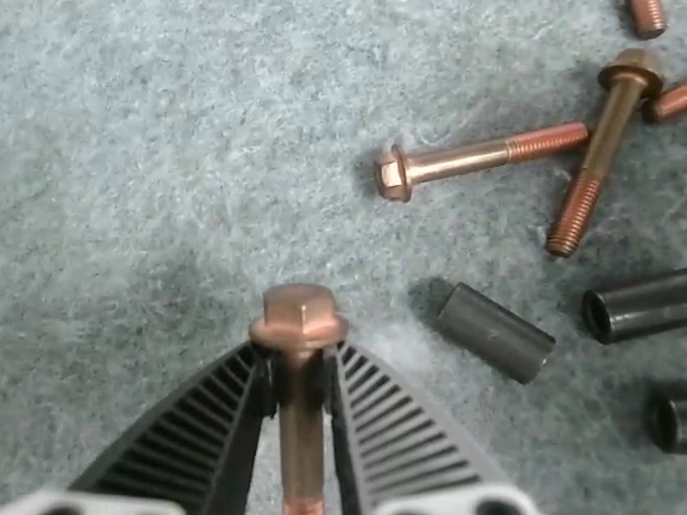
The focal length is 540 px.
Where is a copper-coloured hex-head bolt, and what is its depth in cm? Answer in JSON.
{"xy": [658, 111], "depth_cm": 18.9}
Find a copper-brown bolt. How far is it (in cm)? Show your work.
Pixel: (632, 78)
Opposite edges: (546, 240), (646, 52)
Span in pixels = √((646 - 546)² + (240 - 52)²) = 213 px
True span ≈ 7.4 cm
Distance from the camera = focal length × true span / span in pixels = 540 × 7.4 / 213 = 18.8 cm
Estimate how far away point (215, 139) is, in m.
0.21
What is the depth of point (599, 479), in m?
0.17
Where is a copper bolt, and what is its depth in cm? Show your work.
Pixel: (645, 5)
Opposite edges: (632, 9), (661, 1)
Span in pixels = √((661 - 632)² + (9 - 1)²) = 30 px
True span ≈ 1.1 cm
Distance from the camera = focal length × true span / span in pixels = 540 × 1.1 / 30 = 19.8 cm
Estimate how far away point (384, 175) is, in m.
0.19
